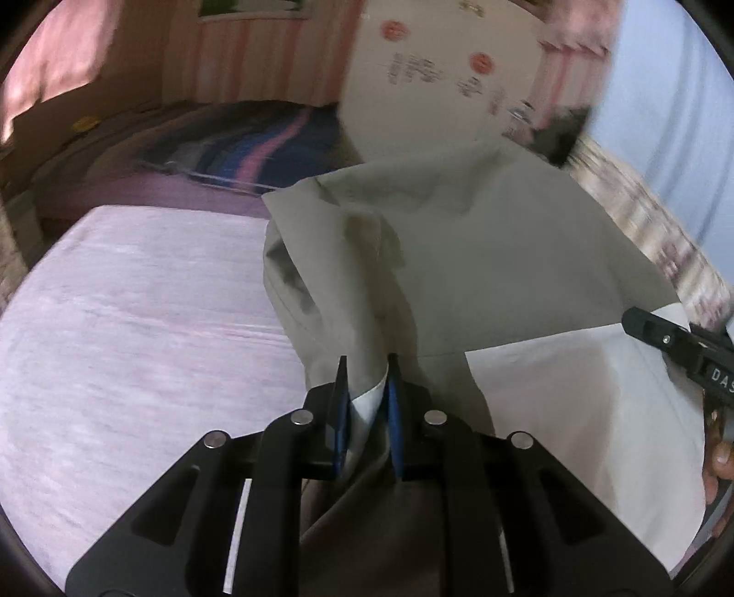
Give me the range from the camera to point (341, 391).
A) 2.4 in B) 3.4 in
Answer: B
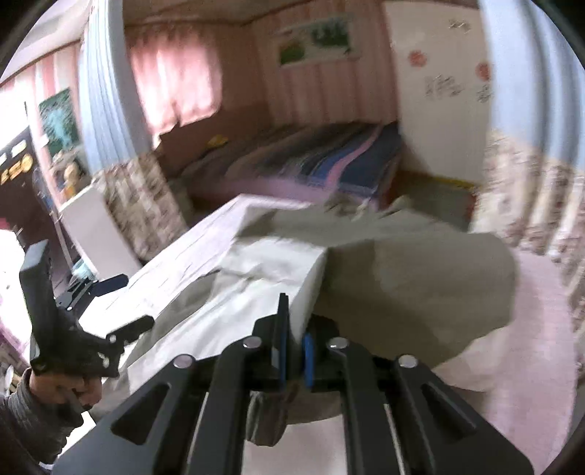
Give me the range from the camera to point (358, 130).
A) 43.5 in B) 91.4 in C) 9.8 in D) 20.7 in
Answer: B
